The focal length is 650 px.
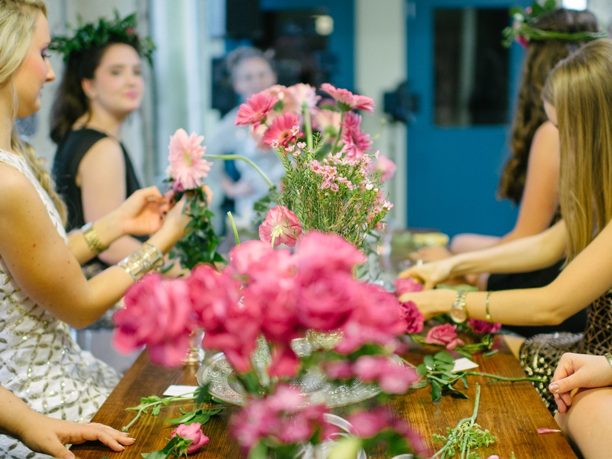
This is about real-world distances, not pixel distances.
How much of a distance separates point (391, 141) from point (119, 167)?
3769 millimetres

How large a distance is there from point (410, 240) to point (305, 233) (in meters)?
1.42

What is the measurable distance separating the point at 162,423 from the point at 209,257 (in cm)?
54

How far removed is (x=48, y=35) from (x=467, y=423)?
132 cm

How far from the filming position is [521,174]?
8.85 ft

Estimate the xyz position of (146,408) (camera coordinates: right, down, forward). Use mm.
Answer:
(-308, 346, 1272)

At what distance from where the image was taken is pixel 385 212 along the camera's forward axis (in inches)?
51.1

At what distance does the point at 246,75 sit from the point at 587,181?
3.24 meters

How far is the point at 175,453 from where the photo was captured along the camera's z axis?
1083 mm

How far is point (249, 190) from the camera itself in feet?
13.8

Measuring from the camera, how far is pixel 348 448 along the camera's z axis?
63cm

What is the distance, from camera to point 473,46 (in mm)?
5793

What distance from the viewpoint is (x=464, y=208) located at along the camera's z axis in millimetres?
5918

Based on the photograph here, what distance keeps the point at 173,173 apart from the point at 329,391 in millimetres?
668

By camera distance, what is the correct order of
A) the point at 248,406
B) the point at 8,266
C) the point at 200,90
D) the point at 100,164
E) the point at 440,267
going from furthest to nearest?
1. the point at 200,90
2. the point at 100,164
3. the point at 440,267
4. the point at 8,266
5. the point at 248,406

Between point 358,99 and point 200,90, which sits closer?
point 358,99

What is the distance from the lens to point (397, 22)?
226 inches

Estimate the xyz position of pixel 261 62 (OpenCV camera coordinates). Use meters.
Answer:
(-0.31, -1.16, 4.51)

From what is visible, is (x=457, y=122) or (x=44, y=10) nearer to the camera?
(x=44, y=10)

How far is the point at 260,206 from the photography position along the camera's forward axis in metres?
1.64

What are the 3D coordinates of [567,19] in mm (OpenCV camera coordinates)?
(1011, -813, 2470)

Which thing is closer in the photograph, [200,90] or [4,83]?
[4,83]

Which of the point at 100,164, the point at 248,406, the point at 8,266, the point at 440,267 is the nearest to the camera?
the point at 248,406
